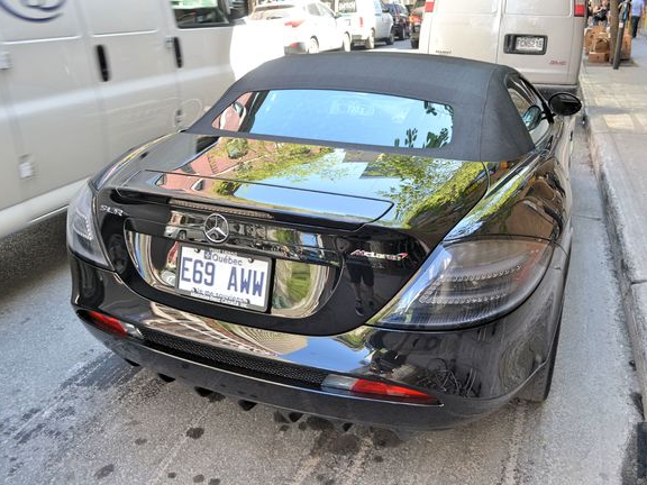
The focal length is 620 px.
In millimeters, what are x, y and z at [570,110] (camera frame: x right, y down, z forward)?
(1656, -886, 4123)

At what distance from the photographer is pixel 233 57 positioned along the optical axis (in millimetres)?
6229

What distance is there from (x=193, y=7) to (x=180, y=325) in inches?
163

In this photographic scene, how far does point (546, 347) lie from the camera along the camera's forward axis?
244 cm

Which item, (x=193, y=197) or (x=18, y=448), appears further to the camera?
(x=18, y=448)

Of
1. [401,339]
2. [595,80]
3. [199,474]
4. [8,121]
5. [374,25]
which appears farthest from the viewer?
[374,25]

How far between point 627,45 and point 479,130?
16304 millimetres

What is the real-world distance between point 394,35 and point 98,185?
89.9 feet

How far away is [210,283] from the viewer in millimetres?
2211

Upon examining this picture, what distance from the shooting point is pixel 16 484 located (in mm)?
2415

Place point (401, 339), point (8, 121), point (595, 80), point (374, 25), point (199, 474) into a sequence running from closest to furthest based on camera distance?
1. point (401, 339)
2. point (199, 474)
3. point (8, 121)
4. point (595, 80)
5. point (374, 25)

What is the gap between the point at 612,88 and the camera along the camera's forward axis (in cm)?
1208

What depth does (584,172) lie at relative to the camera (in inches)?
275

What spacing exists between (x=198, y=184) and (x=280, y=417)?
1151mm

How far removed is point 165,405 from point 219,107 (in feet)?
5.20

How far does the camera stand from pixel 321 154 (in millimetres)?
2604

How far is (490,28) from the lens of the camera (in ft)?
27.3

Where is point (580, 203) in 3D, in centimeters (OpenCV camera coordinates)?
(248, -37, 594)

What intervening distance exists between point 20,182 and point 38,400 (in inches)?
60.3

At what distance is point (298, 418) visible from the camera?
105 inches

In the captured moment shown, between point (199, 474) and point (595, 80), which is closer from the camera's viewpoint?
point (199, 474)

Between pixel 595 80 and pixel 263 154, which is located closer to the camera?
pixel 263 154

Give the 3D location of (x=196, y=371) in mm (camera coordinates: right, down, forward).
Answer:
(-472, 476, 2298)
